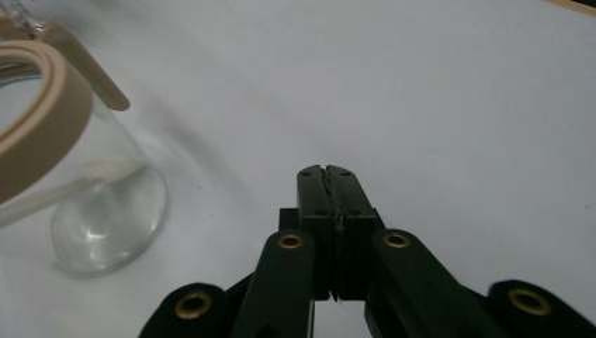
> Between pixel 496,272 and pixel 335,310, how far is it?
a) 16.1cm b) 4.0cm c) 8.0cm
c
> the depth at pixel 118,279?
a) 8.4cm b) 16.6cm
b
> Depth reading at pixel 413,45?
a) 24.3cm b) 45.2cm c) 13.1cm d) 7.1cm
a
